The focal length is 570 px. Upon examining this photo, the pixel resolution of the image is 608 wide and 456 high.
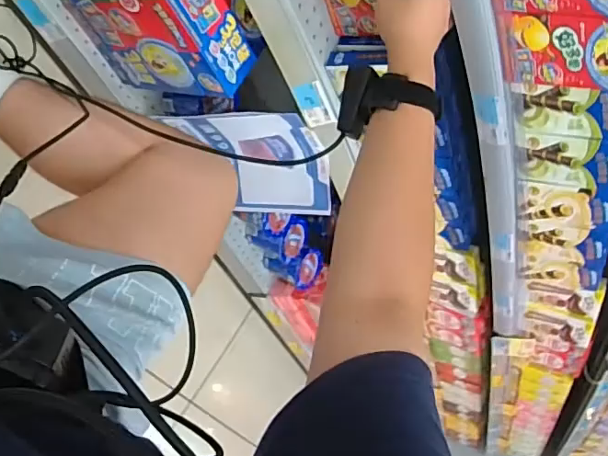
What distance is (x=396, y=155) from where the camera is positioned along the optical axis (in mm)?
483

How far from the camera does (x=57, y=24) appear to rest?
746mm

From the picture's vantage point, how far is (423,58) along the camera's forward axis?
51.0 cm

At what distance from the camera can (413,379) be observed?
0.385m

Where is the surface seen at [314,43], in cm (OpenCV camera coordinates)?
(2.2, -23.7, 71.5)

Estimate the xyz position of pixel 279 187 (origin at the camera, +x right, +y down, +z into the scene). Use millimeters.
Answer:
(-39, -66, 924)

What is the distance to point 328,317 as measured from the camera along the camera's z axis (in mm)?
445

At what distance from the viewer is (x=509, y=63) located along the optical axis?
56.9cm

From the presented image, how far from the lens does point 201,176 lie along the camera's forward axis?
677 millimetres

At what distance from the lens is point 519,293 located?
97.9 cm

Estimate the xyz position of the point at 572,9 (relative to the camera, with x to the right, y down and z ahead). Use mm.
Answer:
(275, -189, 474)

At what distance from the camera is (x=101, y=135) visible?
0.631 m
